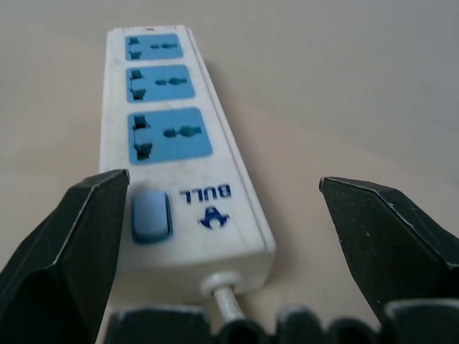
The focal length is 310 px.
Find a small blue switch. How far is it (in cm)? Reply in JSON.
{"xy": [152, 223], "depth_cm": 9.6}
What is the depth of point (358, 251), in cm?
8.1
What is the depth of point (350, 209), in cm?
8.5
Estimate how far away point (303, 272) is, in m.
0.119
